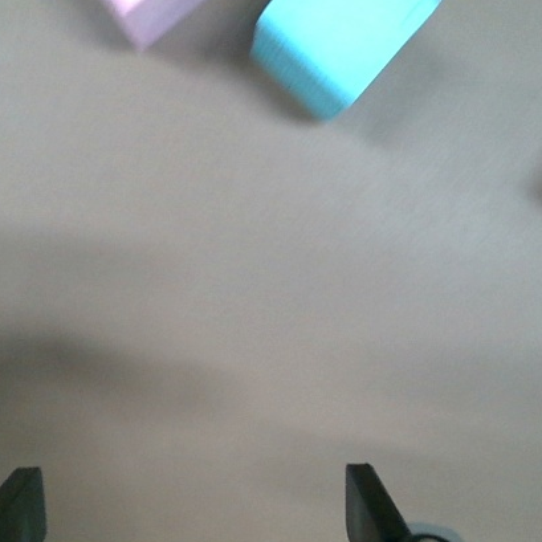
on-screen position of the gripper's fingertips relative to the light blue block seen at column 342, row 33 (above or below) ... below
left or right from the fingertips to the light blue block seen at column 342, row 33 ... right
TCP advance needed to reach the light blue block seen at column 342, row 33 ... 92 millimetres
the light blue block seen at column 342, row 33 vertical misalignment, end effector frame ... 167 millimetres up
